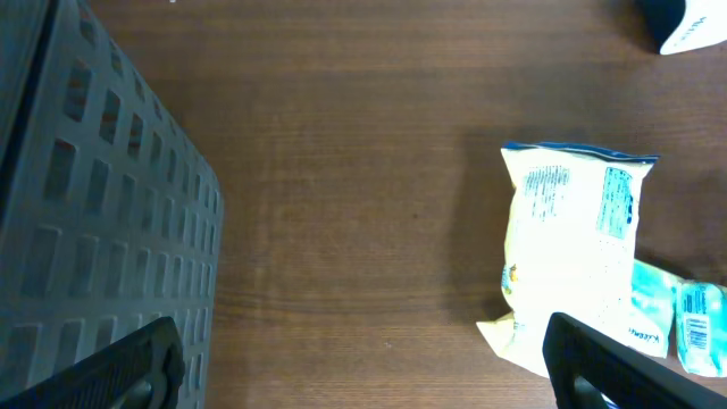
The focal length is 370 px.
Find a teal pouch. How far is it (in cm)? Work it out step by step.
Position in the image: (700, 295)
Endpoints: (701, 283), (701, 374)
Size in pixels = 374 - 283 = 91 px
Real size ≈ 7.5 cm
Depth = focal length × real size / size in pixels = 370 × 7.5 / 91 = 30.5 cm
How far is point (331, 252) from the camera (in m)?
0.378
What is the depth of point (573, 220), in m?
0.316
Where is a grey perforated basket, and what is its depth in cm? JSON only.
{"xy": [111, 199], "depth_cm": 18.2}
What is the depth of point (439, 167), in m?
0.396
